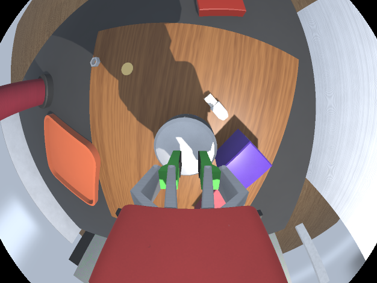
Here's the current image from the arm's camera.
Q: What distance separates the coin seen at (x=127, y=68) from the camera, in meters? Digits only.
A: 0.165
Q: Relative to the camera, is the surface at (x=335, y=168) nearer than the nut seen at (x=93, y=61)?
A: no
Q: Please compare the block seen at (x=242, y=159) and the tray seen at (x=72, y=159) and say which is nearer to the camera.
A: block
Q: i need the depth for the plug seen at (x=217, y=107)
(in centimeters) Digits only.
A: 16.8
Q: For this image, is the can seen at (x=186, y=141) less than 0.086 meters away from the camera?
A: no
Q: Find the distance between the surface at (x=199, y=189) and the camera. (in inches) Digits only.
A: 9.4
